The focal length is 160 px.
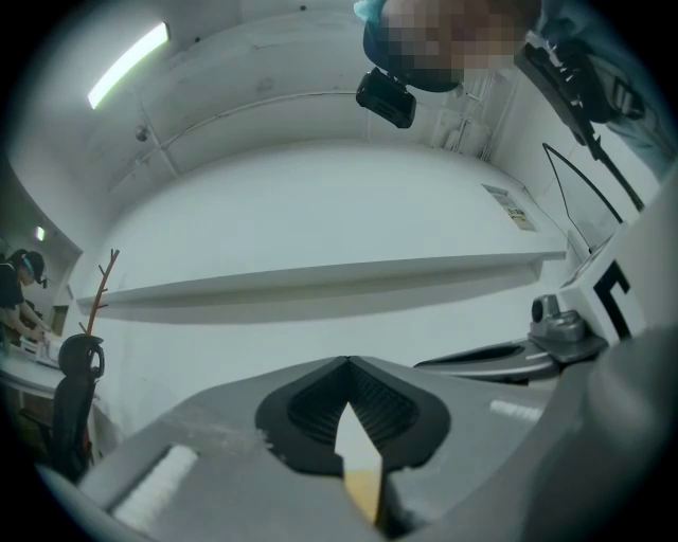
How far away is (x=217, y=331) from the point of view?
22.72 inches

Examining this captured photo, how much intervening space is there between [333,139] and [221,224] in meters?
1.420

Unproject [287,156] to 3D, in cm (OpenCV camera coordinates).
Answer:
(-45.1, -98.4, 113.9)

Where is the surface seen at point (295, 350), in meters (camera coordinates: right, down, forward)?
(-0.173, 0.296, 0.554)

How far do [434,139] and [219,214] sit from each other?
2.179 m

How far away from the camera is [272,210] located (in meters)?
0.738

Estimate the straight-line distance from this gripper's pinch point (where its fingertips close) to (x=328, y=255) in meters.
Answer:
0.487

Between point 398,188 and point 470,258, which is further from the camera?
point 398,188

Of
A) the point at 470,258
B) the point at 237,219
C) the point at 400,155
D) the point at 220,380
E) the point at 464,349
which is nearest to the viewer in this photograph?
the point at 220,380

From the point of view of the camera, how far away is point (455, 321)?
23.44 inches

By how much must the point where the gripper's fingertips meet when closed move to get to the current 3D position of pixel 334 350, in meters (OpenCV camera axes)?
(-0.034, 0.238, 0.446)

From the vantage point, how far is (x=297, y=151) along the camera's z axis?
46.71 inches

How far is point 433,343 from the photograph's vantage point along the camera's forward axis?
55.6cm

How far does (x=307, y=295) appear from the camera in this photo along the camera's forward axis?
0.663 meters

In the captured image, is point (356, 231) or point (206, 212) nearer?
point (356, 231)

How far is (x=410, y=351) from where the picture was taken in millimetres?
547

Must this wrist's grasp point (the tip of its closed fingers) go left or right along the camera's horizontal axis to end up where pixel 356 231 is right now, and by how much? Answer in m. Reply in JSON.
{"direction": "right", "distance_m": 0.055}

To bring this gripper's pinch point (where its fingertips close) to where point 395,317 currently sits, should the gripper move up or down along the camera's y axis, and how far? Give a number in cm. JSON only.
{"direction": "down", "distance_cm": 12.7}

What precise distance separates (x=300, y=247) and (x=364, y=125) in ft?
5.003

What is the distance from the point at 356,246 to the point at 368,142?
1.395m

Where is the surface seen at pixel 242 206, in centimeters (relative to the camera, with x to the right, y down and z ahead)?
(-55.2, -36.6, 77.4)

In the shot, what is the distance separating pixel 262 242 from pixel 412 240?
62.4cm

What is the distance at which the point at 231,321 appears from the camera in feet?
1.978

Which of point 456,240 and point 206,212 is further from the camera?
point 206,212

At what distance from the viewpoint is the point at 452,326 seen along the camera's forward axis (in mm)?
585

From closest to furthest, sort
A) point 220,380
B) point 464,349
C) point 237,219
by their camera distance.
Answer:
point 220,380 → point 464,349 → point 237,219

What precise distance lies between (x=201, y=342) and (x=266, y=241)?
0.546 metres
